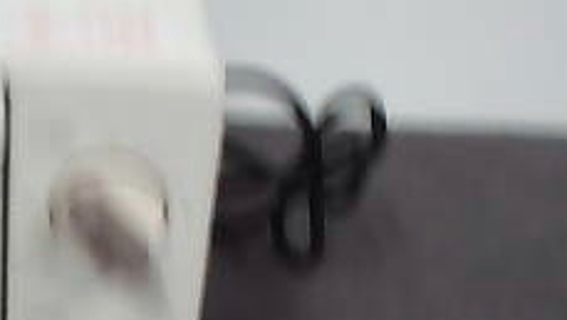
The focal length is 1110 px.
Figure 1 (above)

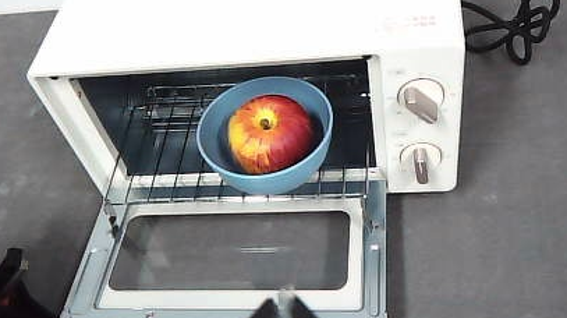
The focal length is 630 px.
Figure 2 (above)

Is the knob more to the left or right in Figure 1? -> Left
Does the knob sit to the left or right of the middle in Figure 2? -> Right
